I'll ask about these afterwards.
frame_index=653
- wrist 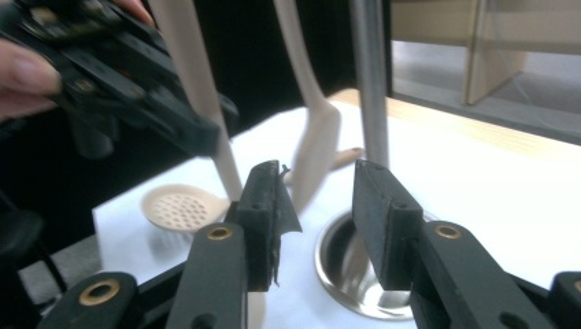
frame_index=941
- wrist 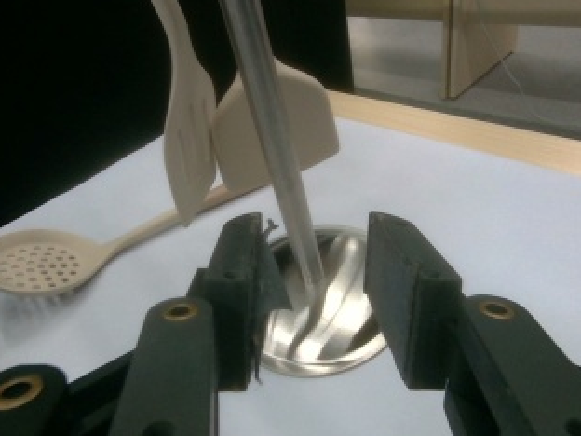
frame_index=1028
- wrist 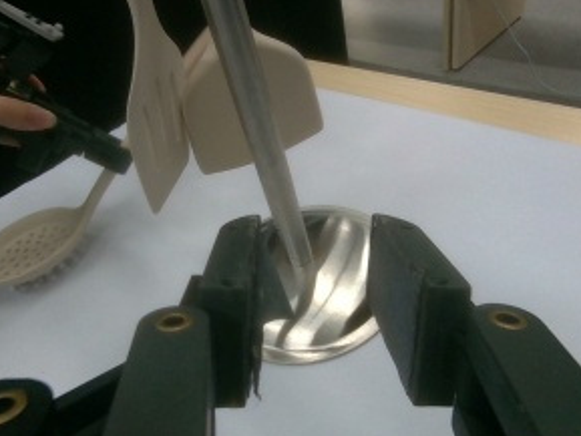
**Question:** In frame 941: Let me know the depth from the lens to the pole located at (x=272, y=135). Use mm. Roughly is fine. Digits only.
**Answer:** 230

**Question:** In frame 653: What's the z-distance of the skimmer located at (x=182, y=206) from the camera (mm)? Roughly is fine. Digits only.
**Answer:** 409

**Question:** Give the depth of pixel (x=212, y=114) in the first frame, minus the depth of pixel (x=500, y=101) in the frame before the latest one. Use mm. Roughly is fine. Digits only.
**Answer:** -1527

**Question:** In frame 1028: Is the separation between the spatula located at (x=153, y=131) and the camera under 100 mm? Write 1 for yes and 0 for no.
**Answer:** 0

